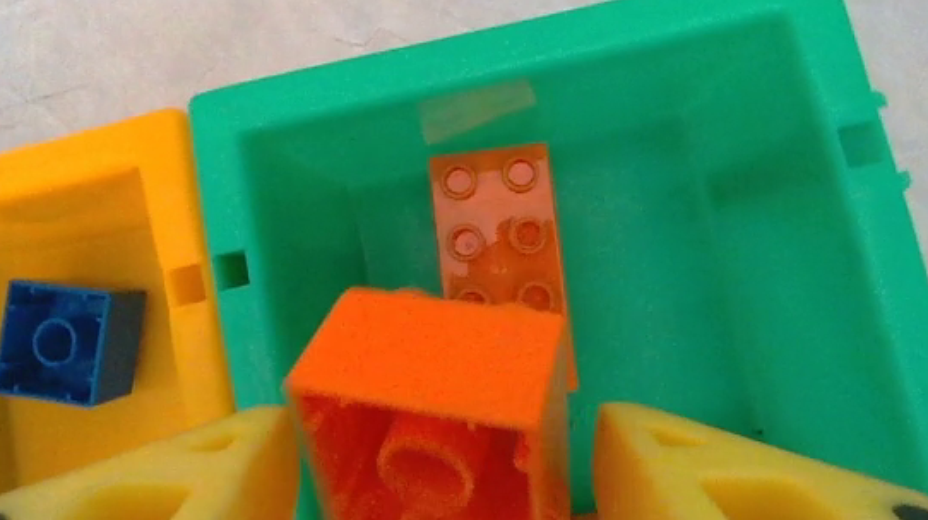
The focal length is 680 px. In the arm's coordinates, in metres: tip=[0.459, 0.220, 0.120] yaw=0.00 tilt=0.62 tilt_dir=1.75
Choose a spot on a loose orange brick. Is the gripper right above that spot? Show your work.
Loose orange brick: pixel (427, 373)
Going straight down, the gripper lands at: (442, 440)
Error right in the image ≈ -0.001 m
Error up in the image ≈ 0.010 m
Image right, in the arm's axes = (cos(yaw), sin(yaw)) = (cos(0.00), sin(0.00)) = (1.000, 0.000)
Image up, in the arm's axes = (-sin(yaw), cos(yaw)) = (0.000, 1.000)
Move = error right * image right + error up * image up = -0.001 * (1.000, 0.000) + 0.010 * (0.000, 1.000) = (-0.001, 0.010) m
Target = tip + move = (0.459, 0.220) + (-0.001, 0.010) = (0.458, 0.230) m
Length of the move = sqrt((-0.001)^2 + 0.010^2) = 0.010 m
Lined up (within 0.02 m)? 0.010 < 0.02, so yes
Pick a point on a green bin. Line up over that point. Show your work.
Green bin: pixel (714, 74)
Going straight down, the gripper lands at: (442, 440)
Error right in the image ≈ 0.053 m
Error up in the image ≈ 0.066 m
Image right, in the arm's axes = (cos(yaw), sin(yaw)) = (cos(0.00), sin(0.00)) = (1.000, 0.000)
Image up, in the arm's axes = (-sin(yaw), cos(yaw)) = (0.000, 1.000)
Move = error right * image right + error up * image up = 0.053 * (1.000, 0.000) + 0.066 * (0.000, 1.000) = (0.053, 0.066) m
Target = tip + move = (0.459, 0.220) + (0.053, 0.066) = (0.512, 0.286) m
Length of the move = sqrt(0.053^2 + 0.066^2) = 0.085 m
Lined up before the move (within 0.02 m)? 0.085 >= 0.02, so no
